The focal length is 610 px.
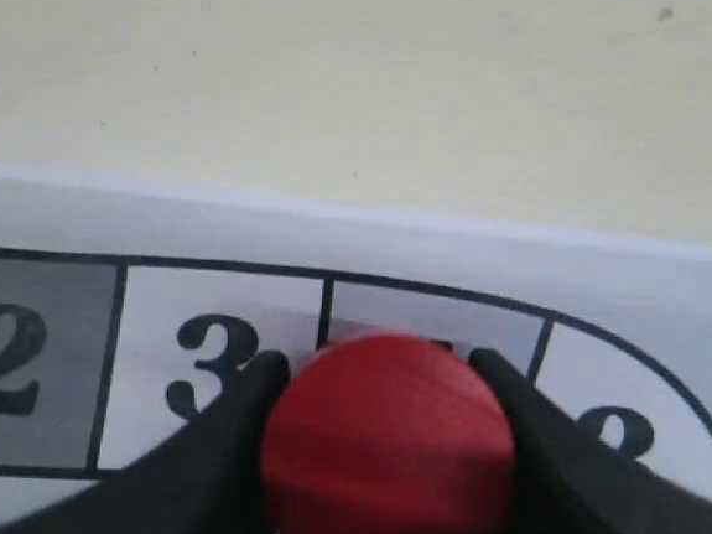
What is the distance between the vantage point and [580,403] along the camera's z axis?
0.438 feet

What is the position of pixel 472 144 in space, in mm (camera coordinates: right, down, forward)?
(26, -28, 138)

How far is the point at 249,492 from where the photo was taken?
85mm

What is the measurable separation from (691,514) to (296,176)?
0.098 metres

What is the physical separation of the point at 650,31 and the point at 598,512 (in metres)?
0.120

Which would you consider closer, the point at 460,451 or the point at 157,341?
the point at 460,451

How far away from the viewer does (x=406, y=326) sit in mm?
134

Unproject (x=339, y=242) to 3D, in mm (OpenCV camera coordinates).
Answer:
(-4, -6, 135)

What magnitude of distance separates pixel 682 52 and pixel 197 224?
0.388 ft

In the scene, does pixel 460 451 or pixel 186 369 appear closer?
pixel 460 451

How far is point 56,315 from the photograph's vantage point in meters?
0.132

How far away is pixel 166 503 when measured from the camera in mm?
64

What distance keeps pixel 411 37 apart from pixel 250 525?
107 millimetres

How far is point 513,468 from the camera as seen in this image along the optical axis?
8.6 centimetres

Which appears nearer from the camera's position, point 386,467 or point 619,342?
point 386,467

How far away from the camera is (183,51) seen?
0.138 metres

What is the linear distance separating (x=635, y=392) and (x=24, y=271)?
13.5 cm

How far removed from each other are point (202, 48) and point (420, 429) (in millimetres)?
98

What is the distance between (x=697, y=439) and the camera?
0.134 m

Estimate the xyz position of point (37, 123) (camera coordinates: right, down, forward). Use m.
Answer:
(-0.070, -0.032, 0.135)

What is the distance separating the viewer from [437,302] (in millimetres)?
134
